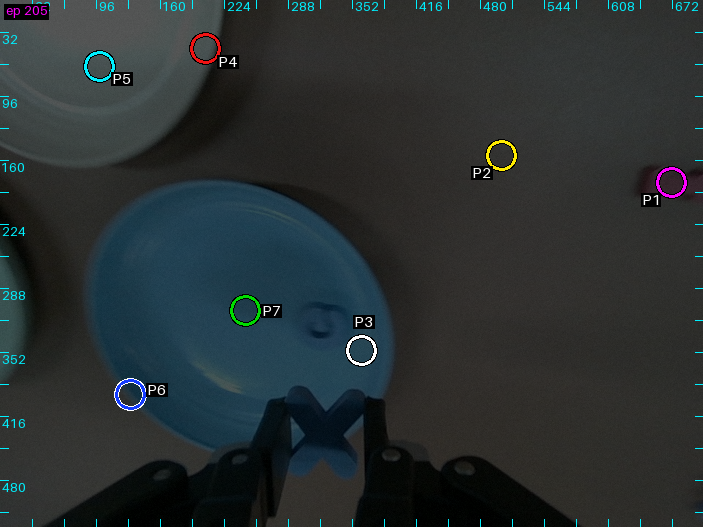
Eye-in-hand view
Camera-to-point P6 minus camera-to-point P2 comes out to 6.4 centimeters.
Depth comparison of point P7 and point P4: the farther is point P7.
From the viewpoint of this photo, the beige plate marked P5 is 23.9 centimeters away.
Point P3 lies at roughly 27.2 centimeters from the camera.
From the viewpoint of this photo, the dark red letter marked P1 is 22.4 centimeters away.
